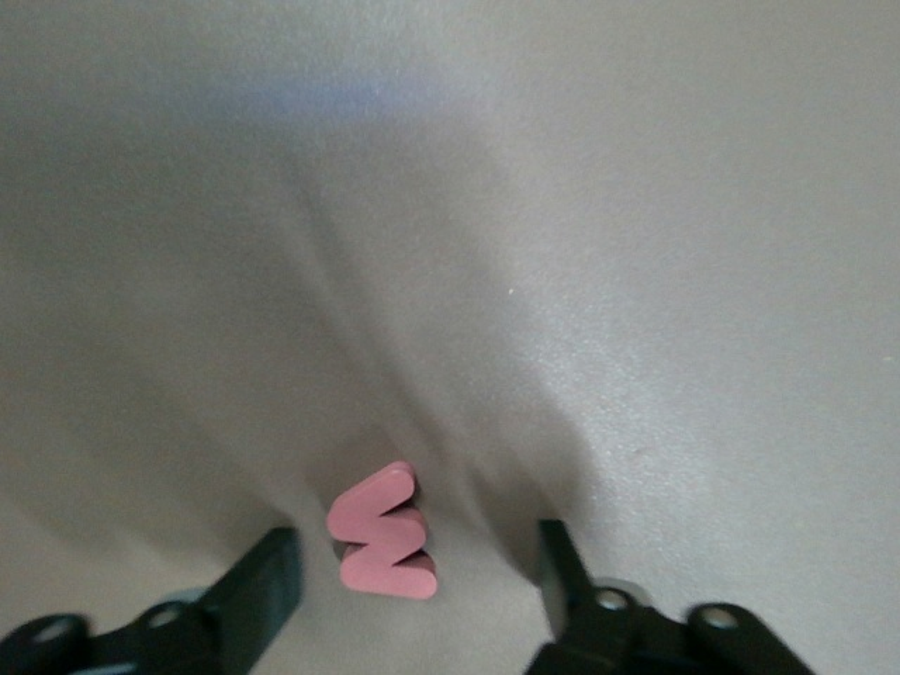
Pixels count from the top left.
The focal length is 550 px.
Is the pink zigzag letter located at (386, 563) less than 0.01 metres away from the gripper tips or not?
No
